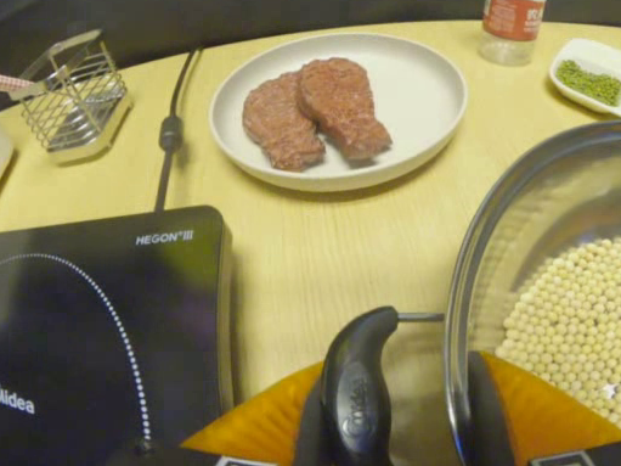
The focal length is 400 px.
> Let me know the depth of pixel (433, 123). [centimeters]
Roughly 28cm.
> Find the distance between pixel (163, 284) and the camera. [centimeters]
I'd estimate 18cm.
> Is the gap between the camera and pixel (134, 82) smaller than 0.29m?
No.
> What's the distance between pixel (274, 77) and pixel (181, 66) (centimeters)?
Somewhere around 15cm.
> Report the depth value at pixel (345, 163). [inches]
11in from the camera.
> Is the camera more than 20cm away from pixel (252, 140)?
Yes.
